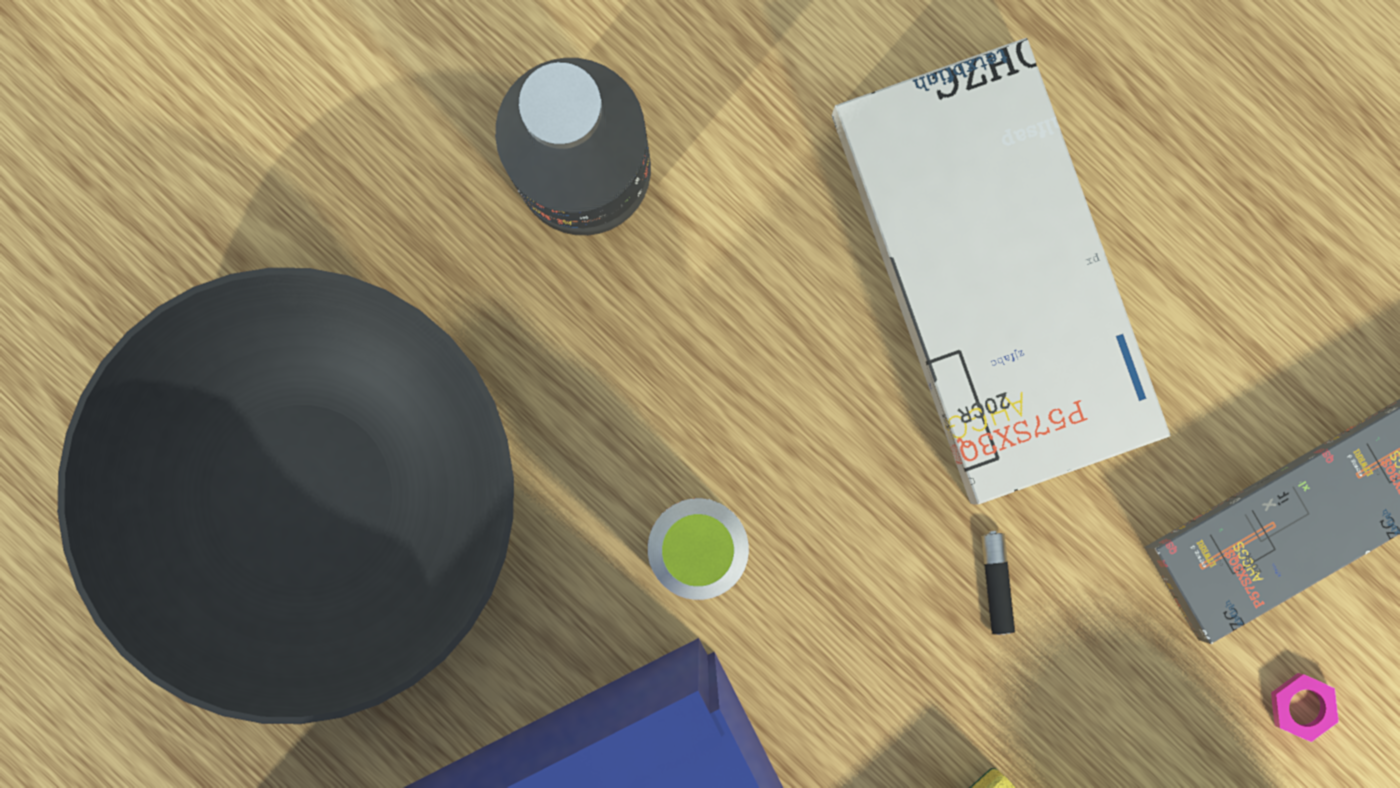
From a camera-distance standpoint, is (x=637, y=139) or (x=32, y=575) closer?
(x=637, y=139)

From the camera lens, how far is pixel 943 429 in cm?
137.8

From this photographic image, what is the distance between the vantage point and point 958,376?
1341mm

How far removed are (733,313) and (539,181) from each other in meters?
0.178

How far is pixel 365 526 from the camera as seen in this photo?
1.373m

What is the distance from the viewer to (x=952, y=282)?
1.342 m

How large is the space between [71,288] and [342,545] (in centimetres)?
16.6

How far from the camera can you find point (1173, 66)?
1383 millimetres

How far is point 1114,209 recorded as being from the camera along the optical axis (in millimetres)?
1381

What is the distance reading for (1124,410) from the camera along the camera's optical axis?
134.0 cm

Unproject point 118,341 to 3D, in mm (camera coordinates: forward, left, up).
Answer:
(1323, 246, 22)

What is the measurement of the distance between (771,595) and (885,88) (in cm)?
22.8

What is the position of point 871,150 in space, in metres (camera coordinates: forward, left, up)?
(1.344, -0.074, 0.105)

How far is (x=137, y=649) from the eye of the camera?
1.326 meters

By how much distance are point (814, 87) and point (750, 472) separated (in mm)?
173

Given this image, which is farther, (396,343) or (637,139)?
(396,343)
